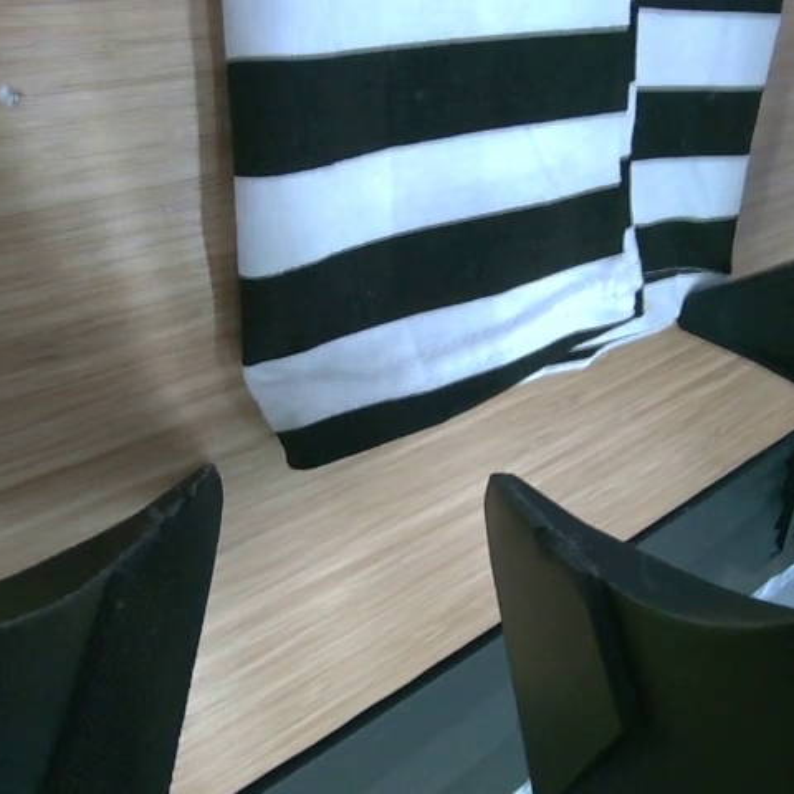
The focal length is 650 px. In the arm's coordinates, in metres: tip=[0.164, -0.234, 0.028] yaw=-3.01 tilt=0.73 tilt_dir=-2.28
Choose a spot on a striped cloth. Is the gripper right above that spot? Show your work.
Striped cloth: at (449, 215)
Where the gripper would land: (333, 461)
Error right in the picture ≈ 0.033 m
Error up in the picture ≈ 0.055 m
Picture right, in the arm's axes = (cos(yaw), sin(yaw)) = (cos(-3.01), sin(-3.01)) = (-0.991, -0.131)
Picture up, in the arm's axes = (-sin(yaw), cos(yaw)) = (0.131, -0.991)
Move = error right · picture right + error up · picture up = 0.033 · (-0.991, -0.131) + 0.055 · (0.131, -0.991) = (-0.025, -0.059) m
Target = tip + move = (0.164, -0.234) + (-0.025, -0.059) = (0.139, -0.293) m
Distance to move = √((-0.025)² + (-0.059)²) = 0.064 m
Lined up (within 0.02 m)? 0.064 ≥ 0.02, so no
